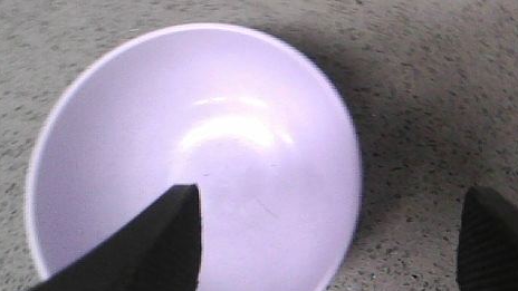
Where does the bowl sit, left or right, with respect to the gripper? Answer: left
After going 9 centimetres forward, am I still short of the bowl? (yes/no) Answer: Yes
